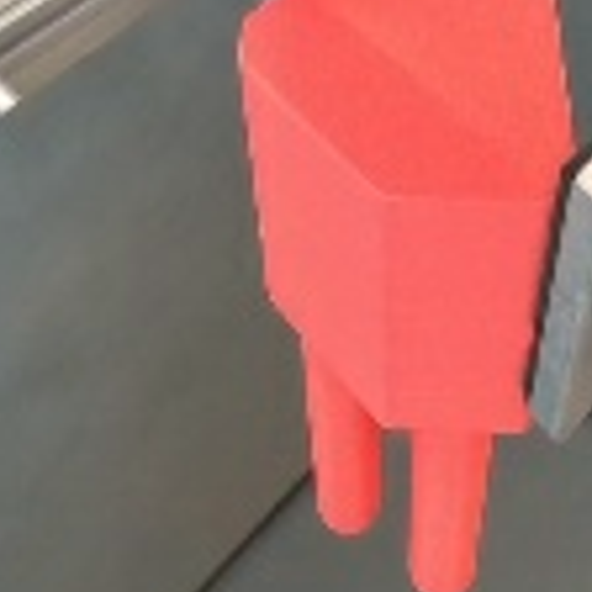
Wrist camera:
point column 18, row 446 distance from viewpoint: 41.5 cm
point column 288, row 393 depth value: 48.0 cm
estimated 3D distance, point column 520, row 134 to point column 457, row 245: 1.6 cm
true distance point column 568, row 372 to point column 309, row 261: 4.6 cm
